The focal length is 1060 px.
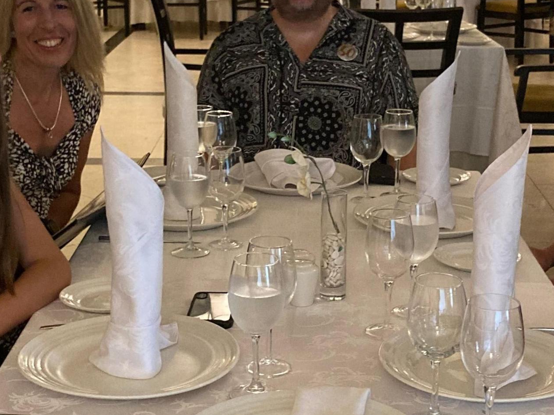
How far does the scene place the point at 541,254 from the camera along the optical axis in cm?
251

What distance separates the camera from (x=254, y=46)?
3.29 m

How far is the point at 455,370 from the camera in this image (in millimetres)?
1521

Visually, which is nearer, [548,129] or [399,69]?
[399,69]

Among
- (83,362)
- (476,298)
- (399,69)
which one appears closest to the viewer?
(476,298)

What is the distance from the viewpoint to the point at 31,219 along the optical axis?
2030 millimetres

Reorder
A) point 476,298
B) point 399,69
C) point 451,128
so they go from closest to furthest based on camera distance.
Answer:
point 476,298 < point 399,69 < point 451,128

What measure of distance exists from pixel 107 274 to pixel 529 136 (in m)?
0.81

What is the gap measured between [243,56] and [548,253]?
1.21 meters

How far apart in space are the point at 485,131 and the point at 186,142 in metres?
2.72

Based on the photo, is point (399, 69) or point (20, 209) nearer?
point (20, 209)

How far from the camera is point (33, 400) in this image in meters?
1.43

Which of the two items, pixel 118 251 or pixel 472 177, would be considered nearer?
pixel 118 251

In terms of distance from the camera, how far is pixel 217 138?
7.35ft

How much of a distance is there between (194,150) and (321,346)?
2.41 feet

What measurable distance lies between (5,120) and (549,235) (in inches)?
115

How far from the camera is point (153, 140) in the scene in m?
5.87

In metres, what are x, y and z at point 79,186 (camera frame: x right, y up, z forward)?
(-0.54, 0.06, 2.91)

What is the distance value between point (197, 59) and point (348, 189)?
6.01m

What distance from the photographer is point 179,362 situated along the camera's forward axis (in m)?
1.53

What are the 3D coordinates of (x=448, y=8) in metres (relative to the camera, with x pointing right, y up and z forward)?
(0.64, 0.75, 3.96)

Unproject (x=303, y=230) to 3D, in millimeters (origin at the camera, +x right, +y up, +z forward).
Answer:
(53, -47, 2134)

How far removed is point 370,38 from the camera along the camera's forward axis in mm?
3282
